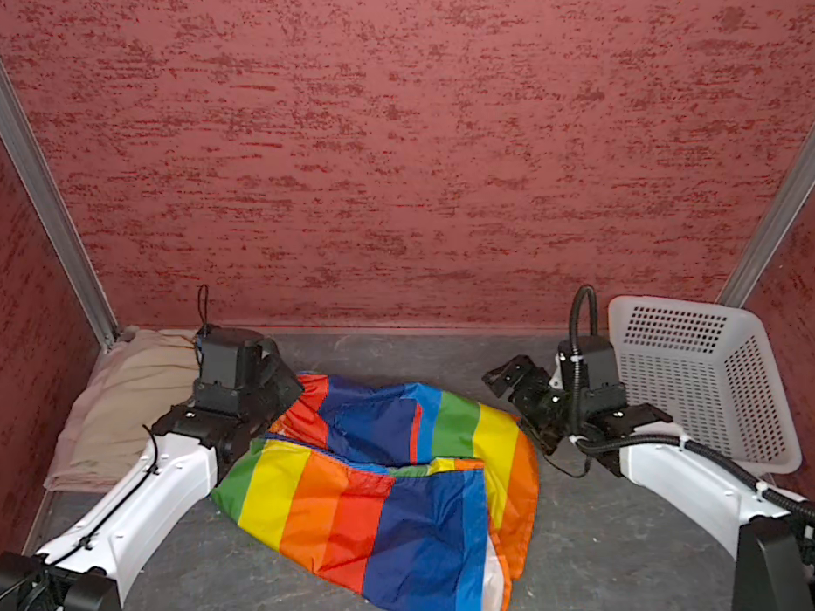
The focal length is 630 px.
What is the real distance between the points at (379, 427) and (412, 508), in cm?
13.5
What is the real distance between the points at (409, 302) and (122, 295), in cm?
55.5
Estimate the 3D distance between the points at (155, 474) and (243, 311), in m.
0.722
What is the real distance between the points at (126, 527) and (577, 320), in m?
0.522
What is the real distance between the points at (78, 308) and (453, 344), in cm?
71.7
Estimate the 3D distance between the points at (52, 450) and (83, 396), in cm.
11.1
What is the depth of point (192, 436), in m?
0.612
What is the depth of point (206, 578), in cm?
92.1
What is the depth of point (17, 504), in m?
0.981
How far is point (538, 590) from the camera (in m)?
0.916
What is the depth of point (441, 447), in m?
1.029
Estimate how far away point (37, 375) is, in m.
1.038
